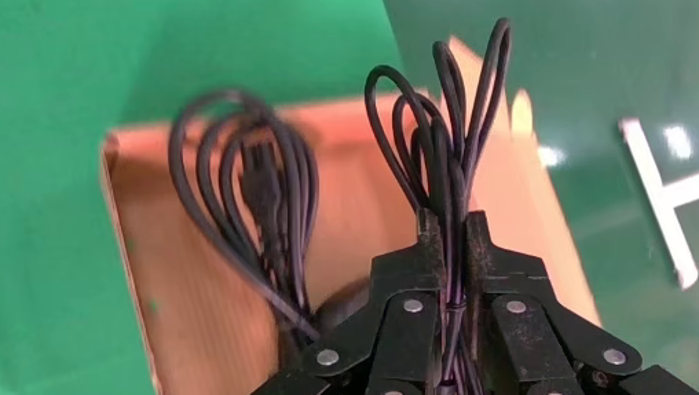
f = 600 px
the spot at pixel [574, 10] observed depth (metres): 1.569
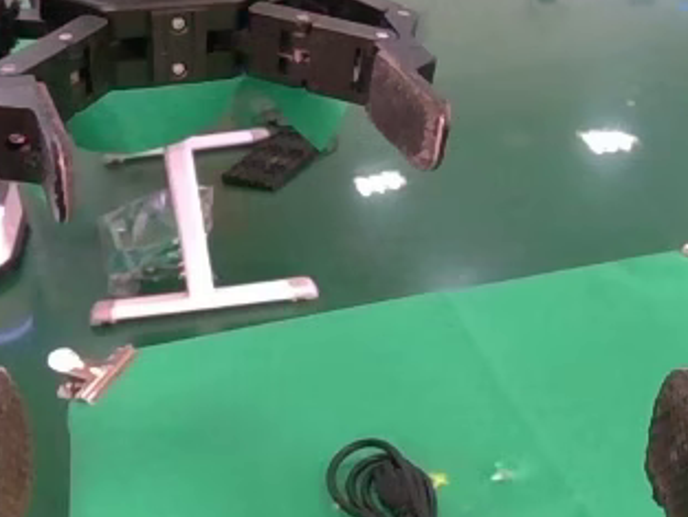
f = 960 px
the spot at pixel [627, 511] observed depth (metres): 0.616
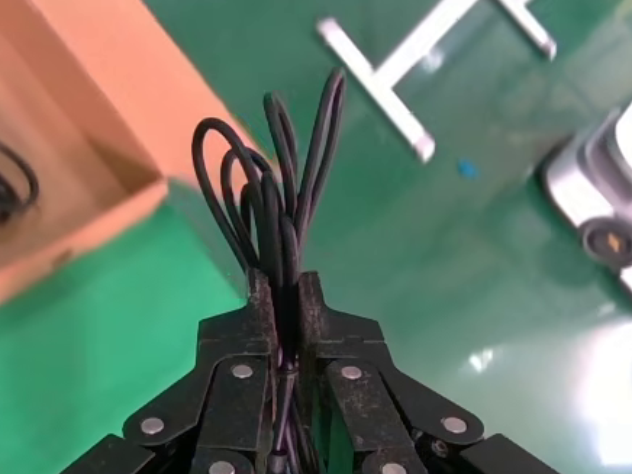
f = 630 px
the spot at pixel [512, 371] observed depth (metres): 1.631
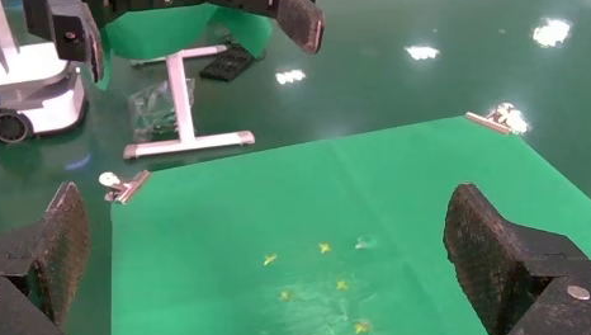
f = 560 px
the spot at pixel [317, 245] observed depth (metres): 0.669
